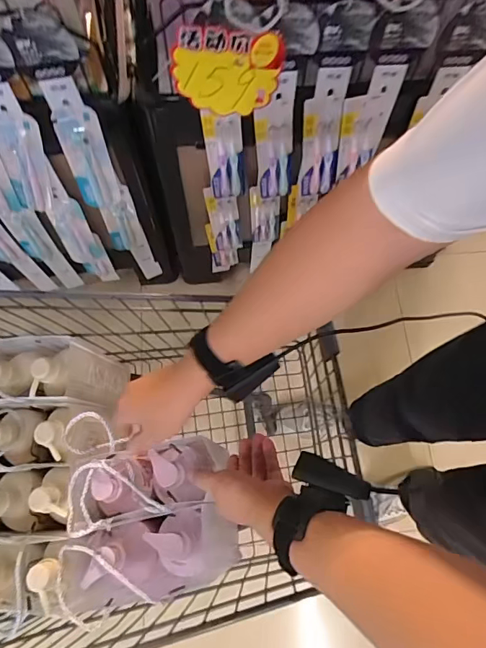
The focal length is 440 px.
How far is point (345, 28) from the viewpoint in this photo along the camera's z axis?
62.9 cm

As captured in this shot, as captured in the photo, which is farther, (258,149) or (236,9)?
(258,149)

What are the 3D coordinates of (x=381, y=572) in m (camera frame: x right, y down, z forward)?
(0.099, 0.177, 0.313)

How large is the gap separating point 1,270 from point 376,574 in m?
1.20

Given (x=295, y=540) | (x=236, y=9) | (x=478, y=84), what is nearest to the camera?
(x=478, y=84)

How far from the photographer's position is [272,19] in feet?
2.00

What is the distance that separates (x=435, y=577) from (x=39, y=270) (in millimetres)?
1197

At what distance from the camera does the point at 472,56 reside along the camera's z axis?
0.67m

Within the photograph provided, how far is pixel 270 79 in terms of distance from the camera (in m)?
0.68

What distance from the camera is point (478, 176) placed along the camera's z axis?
0.26 meters

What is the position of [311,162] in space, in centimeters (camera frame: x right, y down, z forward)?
(13.2, -31.0, 84.3)

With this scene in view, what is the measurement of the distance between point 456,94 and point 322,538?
33.4cm

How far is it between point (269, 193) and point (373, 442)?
0.62 metres

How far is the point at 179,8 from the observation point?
598 mm

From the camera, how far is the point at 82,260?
111.2 cm

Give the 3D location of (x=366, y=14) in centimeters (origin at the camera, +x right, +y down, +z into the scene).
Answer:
(17.3, -43.3, 61.3)

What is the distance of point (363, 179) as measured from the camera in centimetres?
33.4

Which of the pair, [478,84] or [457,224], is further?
[457,224]

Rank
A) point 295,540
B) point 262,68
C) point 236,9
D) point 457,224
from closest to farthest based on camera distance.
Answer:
point 457,224
point 295,540
point 236,9
point 262,68

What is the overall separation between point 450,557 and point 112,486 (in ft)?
1.31

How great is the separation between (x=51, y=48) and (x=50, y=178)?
26.8 cm

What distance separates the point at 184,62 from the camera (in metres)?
0.65

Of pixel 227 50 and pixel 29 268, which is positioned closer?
pixel 227 50
